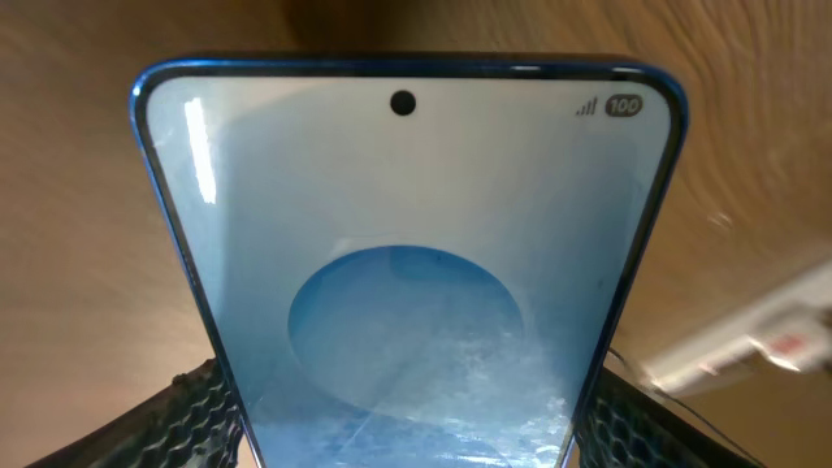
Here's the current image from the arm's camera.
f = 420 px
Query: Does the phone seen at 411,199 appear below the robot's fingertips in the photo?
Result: No.
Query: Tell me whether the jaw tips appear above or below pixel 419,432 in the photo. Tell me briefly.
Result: The jaw tips appear above pixel 419,432 in the photo.
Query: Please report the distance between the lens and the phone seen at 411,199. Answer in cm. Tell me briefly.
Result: I'd say 6.1 cm.
